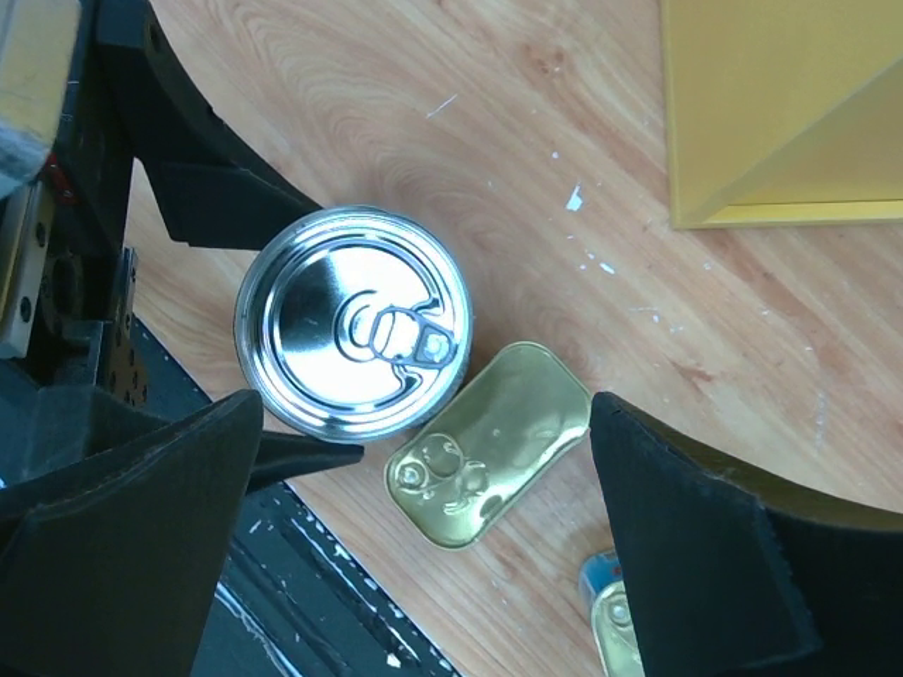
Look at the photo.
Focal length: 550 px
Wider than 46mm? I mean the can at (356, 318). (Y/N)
Y

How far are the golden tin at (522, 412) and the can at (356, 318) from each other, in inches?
Approximately 3.8in.

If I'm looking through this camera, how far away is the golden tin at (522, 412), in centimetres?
The golden tin at (522, 412) sits about 25.2cm away.

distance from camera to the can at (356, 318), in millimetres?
It's roughly 197mm from the lens.

